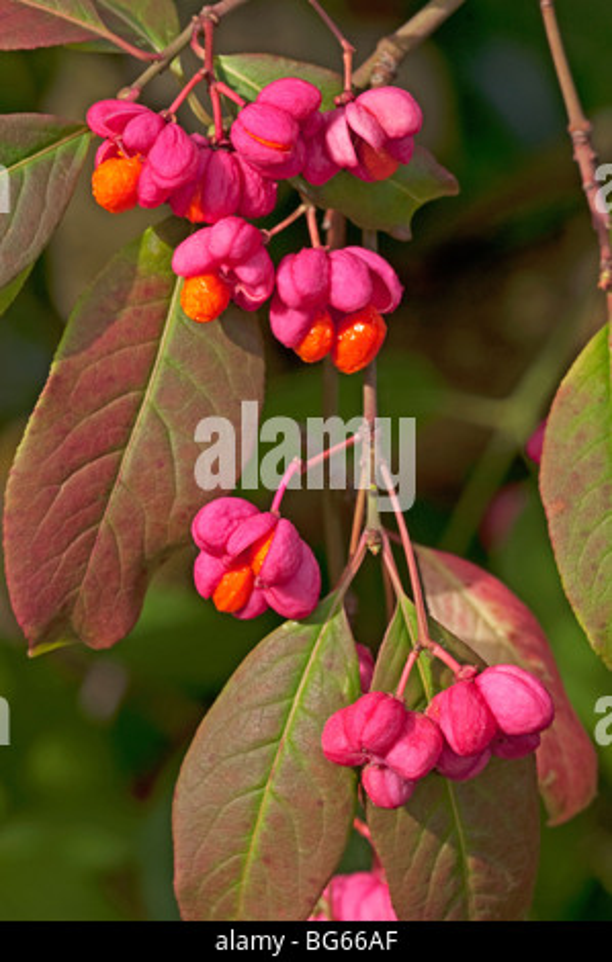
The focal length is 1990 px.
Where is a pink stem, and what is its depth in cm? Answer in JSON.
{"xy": [416, 580], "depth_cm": 22.0}
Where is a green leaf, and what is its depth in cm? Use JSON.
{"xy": [269, 780], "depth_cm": 22.3}
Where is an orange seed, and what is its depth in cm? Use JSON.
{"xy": [359, 340], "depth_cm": 21.4}
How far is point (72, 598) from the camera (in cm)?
21.8
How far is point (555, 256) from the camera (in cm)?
31.0
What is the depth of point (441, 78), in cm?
30.1
